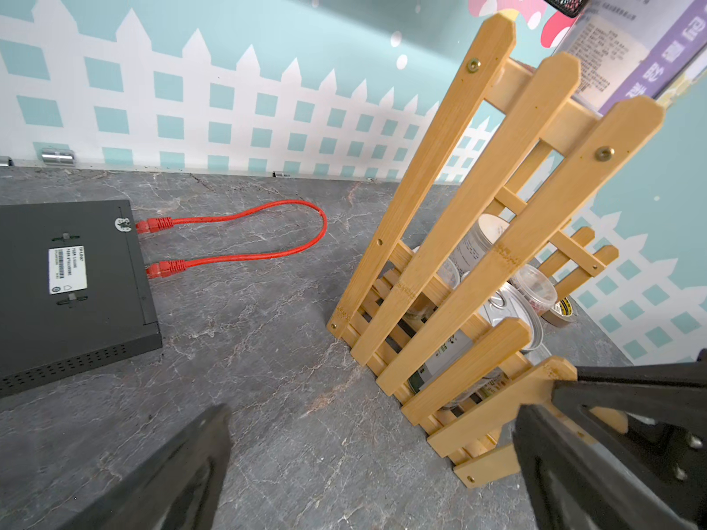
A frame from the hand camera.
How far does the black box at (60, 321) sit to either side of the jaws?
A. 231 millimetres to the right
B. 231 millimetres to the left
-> B
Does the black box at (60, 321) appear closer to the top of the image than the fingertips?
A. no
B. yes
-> B
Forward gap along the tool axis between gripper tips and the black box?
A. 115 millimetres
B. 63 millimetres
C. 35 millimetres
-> A
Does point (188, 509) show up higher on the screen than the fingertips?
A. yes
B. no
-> B
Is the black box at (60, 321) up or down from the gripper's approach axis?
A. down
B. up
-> A
